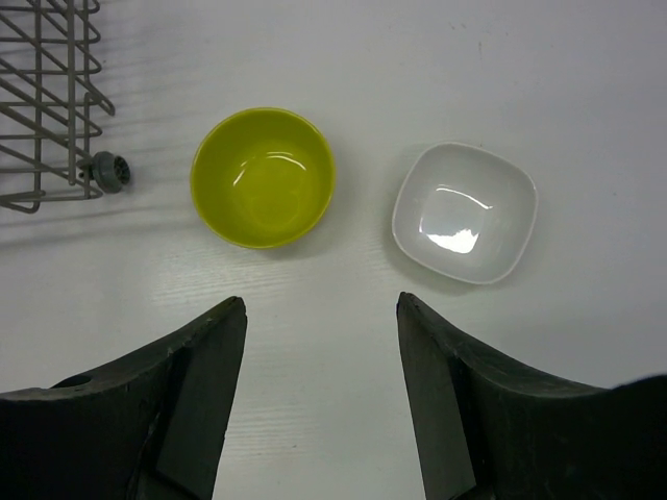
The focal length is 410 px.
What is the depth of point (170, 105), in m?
0.382
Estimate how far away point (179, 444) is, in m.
0.087
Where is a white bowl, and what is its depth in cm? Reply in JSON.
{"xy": [466, 203], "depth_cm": 34.8}
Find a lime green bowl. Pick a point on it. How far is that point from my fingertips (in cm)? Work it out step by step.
Where the fingertips would meet: pixel (321, 306), depth ≈ 14.9 cm
Lime green bowl: pixel (263, 176), depth ≈ 35.9 cm
Ahead = object depth − fingertip depth = 35.9 − 14.9 = 21.0 cm
Right of the fingertips ≈ -5.8 cm
Down from the fingertips ≈ -8.6 cm
Total distance = √(ahead² + right² + down²) = √(21.0² + (-5.8)² + (-8.6)²) = 23.4 cm
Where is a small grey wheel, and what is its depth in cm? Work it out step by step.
Location: (109, 171)
Edges: (97, 183), (122, 158)
Span in pixels = √((122 − 97)² + (183 − 158)²) = 35 px
Physical span ≈ 3.0 cm
Depth = focal length × physical span / span in pixels = 410 × 3.0 / 35 = 35.1 cm
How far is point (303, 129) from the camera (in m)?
0.329
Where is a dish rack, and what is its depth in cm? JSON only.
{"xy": [49, 96], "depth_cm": 36.3}
